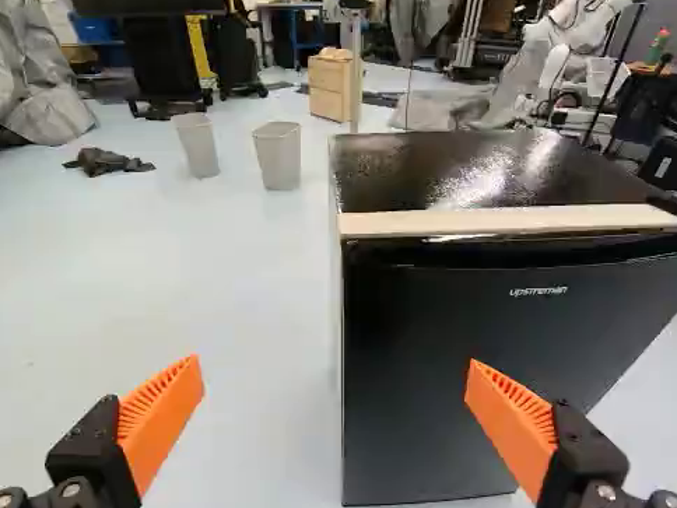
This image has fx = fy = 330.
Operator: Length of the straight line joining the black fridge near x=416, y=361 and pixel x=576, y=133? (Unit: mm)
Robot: 2325 mm.
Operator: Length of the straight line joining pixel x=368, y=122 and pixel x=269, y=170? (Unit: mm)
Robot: 1976 mm.
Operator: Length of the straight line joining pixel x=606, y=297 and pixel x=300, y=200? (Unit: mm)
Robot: 2000 mm.
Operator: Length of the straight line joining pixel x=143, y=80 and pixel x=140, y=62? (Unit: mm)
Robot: 181 mm.
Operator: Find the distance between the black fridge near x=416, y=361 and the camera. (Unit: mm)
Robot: 467 mm.
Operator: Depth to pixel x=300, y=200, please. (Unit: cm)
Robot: 228.2 cm.
